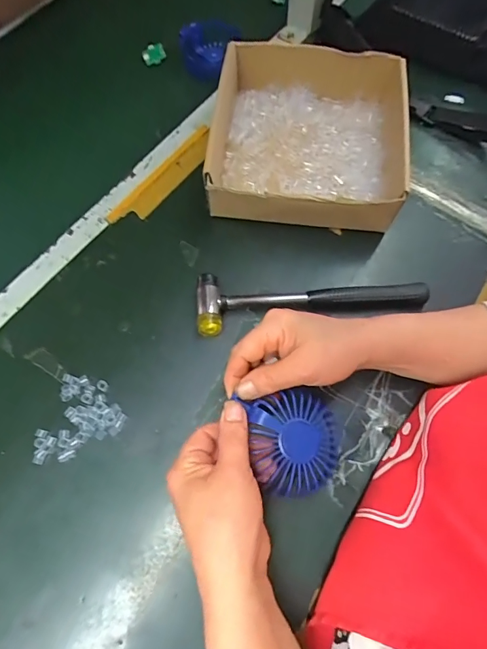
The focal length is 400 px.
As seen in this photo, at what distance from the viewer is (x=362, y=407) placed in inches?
15.26

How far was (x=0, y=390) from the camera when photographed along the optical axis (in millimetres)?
384

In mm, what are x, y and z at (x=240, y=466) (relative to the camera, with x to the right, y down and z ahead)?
(-2, 102, 290)

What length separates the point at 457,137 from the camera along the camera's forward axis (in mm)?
497

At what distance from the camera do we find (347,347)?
12.80 inches

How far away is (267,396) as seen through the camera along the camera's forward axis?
331 millimetres

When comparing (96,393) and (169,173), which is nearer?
(96,393)

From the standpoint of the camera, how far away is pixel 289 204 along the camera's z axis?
1.327ft

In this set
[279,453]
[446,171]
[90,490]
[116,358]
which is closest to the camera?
[279,453]

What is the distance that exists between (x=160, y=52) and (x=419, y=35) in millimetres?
335

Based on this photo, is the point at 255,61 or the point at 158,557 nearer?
the point at 158,557

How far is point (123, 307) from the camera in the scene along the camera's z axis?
41.9 cm

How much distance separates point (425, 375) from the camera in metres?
0.366

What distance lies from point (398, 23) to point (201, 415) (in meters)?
0.532

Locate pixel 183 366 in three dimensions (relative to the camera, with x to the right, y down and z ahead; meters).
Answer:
(-0.059, 0.041, 0.395)

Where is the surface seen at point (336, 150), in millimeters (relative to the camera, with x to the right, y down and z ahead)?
(110, -205, 477)

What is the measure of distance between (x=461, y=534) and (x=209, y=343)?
0.254 m

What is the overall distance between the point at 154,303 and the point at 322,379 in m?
0.197

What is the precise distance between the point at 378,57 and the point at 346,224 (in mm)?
199

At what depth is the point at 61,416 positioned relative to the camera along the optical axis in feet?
1.226

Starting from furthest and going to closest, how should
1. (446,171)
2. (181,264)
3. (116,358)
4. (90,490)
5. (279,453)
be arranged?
(446,171), (181,264), (116,358), (90,490), (279,453)

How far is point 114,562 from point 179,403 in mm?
141

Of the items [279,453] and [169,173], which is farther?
[169,173]
